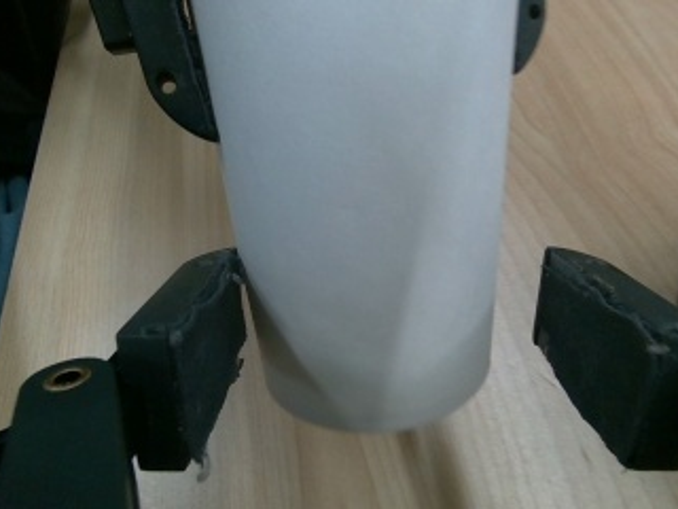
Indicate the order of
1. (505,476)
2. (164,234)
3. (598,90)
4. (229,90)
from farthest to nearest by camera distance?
1. (598,90)
2. (164,234)
3. (505,476)
4. (229,90)

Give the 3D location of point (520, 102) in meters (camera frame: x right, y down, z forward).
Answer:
(0.094, -0.078, 0.235)

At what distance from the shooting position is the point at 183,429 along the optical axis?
0.229ft

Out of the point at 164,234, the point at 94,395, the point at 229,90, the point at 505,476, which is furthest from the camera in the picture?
the point at 164,234

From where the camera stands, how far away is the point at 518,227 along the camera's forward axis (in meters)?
0.194

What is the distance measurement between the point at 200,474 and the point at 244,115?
0.124 metres

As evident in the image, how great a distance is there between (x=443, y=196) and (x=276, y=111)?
34 mm

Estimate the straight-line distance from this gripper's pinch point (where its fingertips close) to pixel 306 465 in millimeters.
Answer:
79

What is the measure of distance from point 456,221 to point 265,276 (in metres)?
0.035

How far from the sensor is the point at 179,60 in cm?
10.0

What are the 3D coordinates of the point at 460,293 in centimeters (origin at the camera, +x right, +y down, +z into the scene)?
(2.5, 0.8, 9.5)

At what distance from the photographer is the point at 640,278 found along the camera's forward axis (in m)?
0.176

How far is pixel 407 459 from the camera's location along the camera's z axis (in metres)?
0.151

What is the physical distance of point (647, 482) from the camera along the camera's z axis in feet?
0.458

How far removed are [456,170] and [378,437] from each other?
11.3cm

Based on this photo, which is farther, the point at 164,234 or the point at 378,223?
the point at 164,234

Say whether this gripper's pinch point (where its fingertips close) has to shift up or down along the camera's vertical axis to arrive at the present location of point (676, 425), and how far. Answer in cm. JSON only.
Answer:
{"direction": "down", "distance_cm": 1.9}

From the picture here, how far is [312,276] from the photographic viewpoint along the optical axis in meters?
0.091

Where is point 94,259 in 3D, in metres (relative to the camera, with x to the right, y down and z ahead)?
(-0.109, 0.002, 0.209)

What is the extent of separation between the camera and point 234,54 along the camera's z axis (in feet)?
0.274

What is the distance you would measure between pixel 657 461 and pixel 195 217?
193 millimetres

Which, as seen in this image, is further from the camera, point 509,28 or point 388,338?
point 388,338

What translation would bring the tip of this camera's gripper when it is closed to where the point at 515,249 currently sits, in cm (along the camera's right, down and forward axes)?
(6.1, -0.9, 7.7)

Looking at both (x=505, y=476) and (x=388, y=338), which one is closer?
(x=388, y=338)

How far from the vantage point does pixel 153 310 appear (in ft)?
0.241

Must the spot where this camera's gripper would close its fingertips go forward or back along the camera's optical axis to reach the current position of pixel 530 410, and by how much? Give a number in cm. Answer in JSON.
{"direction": "forward", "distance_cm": 4.3}

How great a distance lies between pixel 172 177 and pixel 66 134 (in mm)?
77
